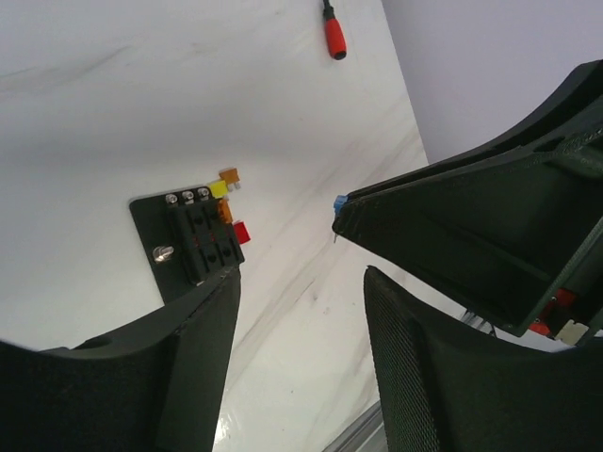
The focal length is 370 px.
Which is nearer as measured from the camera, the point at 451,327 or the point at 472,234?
the point at 451,327

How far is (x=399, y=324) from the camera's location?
0.096 metres

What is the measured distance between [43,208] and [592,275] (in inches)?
10.88

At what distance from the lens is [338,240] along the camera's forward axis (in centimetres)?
42.8

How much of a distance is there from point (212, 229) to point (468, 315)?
538 millimetres

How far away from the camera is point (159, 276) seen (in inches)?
10.31

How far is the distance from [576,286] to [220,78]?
1.069 ft

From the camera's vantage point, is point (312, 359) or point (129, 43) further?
point (312, 359)

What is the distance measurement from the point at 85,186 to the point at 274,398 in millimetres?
223

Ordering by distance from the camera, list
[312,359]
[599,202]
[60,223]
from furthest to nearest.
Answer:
1. [312,359]
2. [60,223]
3. [599,202]

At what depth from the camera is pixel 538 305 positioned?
0.126m

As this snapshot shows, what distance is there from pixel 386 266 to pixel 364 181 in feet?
0.387

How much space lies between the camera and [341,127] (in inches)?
19.29

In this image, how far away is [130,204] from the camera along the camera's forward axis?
0.259 metres

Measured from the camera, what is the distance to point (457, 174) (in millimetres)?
131

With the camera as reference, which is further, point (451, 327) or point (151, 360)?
point (451, 327)

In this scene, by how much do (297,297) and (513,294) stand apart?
244 mm

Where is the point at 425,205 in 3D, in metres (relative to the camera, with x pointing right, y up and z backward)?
(0.046, 0.008, -0.138)

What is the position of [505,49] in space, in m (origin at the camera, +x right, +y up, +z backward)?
(0.343, 0.300, -0.614)

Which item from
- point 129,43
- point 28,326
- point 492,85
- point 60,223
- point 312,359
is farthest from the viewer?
point 492,85

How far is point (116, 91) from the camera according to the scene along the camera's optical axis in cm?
27.2

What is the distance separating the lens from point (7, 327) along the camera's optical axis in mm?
198

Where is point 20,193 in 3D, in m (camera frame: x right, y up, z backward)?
(-0.166, 0.020, -0.216)
